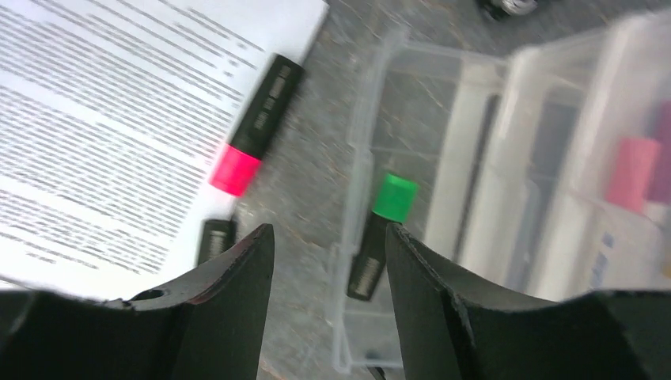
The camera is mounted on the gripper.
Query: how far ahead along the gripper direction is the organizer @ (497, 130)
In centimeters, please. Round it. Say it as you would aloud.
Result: eight centimetres
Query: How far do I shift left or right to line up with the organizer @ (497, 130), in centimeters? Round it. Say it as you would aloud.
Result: ten centimetres to the right
